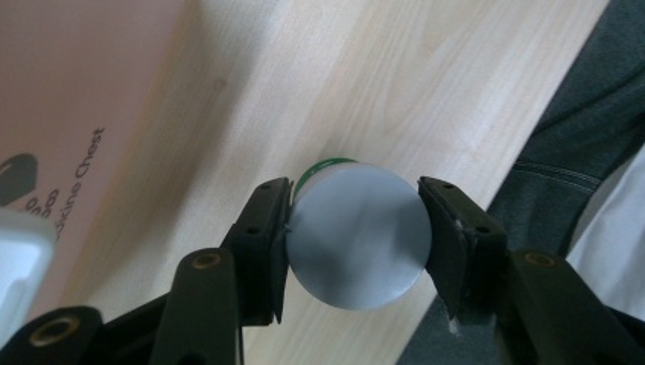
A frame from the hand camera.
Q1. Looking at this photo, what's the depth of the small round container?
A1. The camera is 9.0 cm from the small round container.

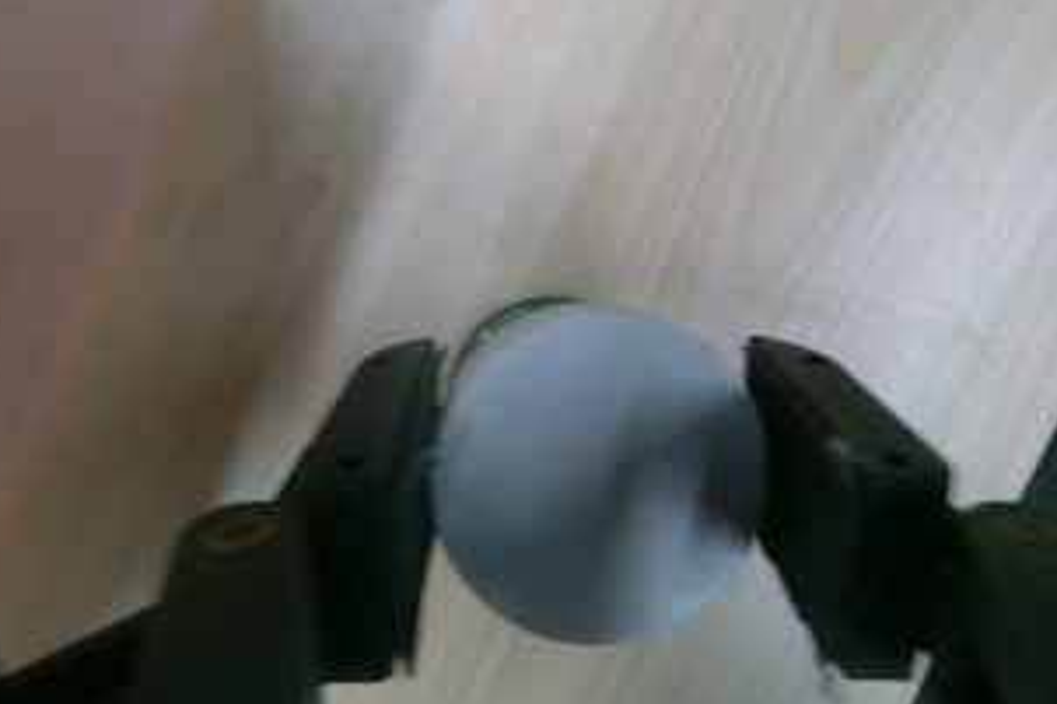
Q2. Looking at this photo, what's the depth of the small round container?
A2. The camera is 8.9 cm from the small round container.

